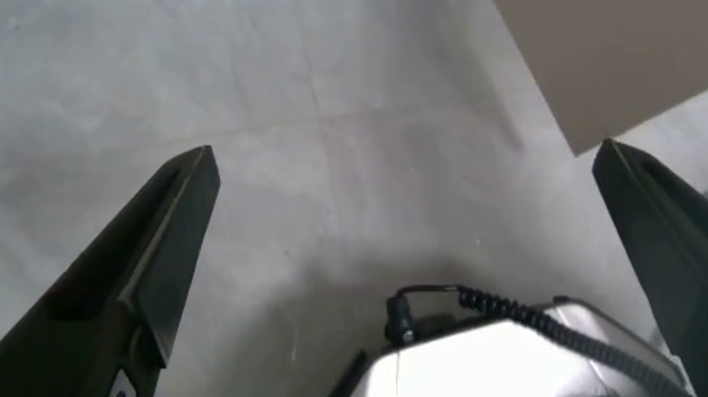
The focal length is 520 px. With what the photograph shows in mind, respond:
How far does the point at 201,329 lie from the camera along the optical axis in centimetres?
70.7

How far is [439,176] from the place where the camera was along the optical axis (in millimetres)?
786

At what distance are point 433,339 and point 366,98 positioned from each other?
388mm

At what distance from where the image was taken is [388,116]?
78.2 centimetres

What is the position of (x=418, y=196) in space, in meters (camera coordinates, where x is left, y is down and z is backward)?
(-0.099, -0.004, -0.778)

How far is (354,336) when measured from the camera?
74.1cm

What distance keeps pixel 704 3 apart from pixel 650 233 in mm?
482

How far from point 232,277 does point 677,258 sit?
0.670 meters

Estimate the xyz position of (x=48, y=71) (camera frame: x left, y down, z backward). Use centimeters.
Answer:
(41.5, -17.3, -70.4)

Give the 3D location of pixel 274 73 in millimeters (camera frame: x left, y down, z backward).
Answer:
(116, -186, -758)

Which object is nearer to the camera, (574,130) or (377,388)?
(377,388)

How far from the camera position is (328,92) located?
2.523 ft

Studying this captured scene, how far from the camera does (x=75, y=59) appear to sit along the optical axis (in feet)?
2.334

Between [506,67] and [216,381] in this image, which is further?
[506,67]

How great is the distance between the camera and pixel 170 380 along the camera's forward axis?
2.272 feet

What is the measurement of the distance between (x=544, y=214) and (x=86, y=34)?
0.725m

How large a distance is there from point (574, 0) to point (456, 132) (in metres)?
0.255

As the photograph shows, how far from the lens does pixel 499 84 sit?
81.9cm

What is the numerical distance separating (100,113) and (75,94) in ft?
0.137

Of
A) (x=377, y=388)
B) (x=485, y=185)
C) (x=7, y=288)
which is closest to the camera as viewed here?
(x=377, y=388)

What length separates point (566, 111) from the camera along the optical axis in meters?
0.691

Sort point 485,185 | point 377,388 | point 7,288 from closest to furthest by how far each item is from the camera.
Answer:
1. point 377,388
2. point 7,288
3. point 485,185

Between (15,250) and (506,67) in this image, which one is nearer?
(15,250)
